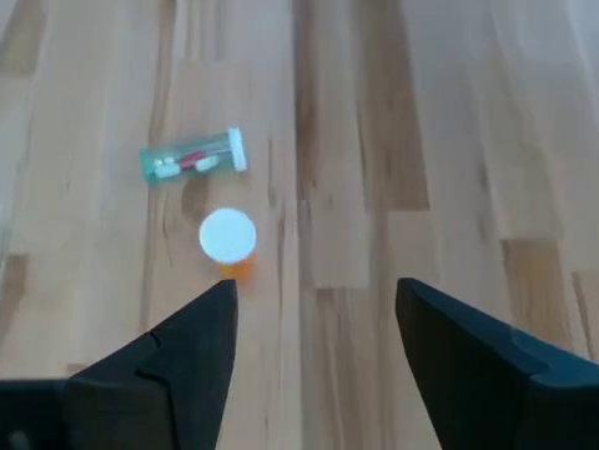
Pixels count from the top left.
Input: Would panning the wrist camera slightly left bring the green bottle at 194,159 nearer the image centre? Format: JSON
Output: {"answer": "yes"}
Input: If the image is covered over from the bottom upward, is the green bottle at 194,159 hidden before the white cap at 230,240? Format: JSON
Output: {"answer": "no"}
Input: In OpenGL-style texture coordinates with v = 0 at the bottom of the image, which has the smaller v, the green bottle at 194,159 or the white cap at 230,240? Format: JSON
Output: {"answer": "the white cap"}
